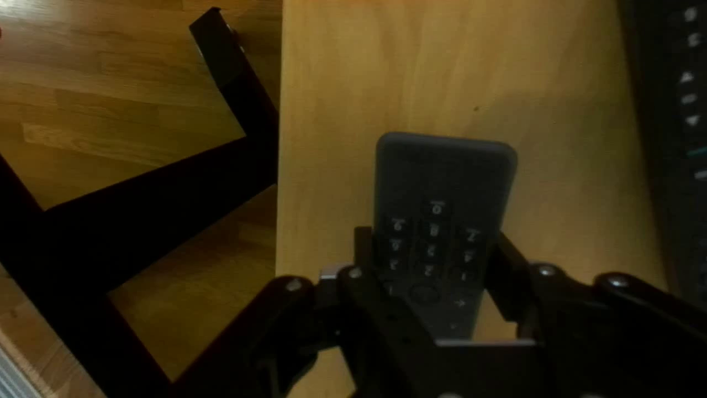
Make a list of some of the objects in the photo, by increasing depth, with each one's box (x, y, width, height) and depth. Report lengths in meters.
1. black keyboard: [619, 0, 88, 310]; 0.128 m
2. black metal chair base: [0, 8, 278, 390]; 0.370 m

